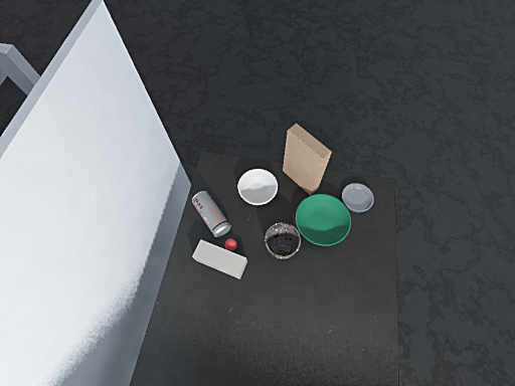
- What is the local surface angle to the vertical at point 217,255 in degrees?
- around 90 degrees
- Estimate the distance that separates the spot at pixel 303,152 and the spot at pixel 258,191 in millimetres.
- around 207 millimeters
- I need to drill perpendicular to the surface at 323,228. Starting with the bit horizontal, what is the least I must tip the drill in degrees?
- around 90 degrees
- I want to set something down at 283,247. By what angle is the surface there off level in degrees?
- around 1 degree
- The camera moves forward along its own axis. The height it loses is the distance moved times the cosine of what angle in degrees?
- around 25 degrees
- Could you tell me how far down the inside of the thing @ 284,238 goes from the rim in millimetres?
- around 63 millimeters
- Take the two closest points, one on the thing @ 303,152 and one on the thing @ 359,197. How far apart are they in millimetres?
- around 71 millimeters
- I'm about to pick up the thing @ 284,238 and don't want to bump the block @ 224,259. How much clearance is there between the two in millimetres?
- around 58 millimeters
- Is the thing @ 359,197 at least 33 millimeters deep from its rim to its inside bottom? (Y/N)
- N
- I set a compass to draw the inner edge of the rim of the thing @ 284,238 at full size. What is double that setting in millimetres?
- around 86 millimeters
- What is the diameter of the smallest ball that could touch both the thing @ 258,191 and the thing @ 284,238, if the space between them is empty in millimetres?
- around 79 millimeters
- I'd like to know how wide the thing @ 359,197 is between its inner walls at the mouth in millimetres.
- around 85 millimeters
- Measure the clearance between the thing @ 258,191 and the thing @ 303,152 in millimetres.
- around 49 millimeters
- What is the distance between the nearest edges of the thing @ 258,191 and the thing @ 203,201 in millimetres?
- around 72 millimeters
